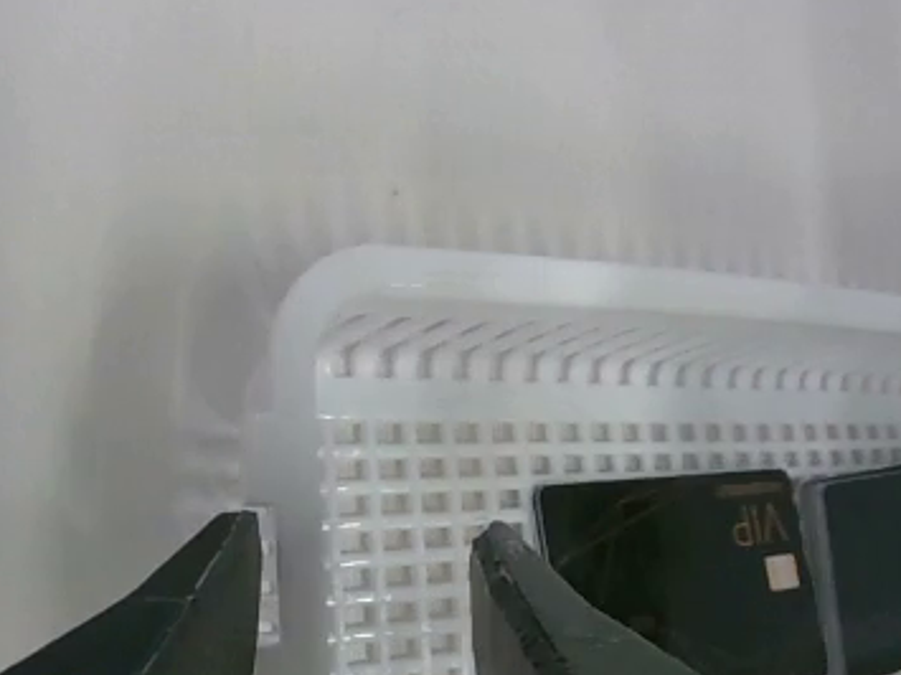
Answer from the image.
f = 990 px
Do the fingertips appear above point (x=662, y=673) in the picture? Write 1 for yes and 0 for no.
1.
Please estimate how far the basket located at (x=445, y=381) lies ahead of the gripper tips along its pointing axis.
Roughly 6.4 centimetres.
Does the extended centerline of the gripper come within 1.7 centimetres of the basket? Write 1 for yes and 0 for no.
0
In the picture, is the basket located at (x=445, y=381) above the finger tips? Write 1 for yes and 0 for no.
1.
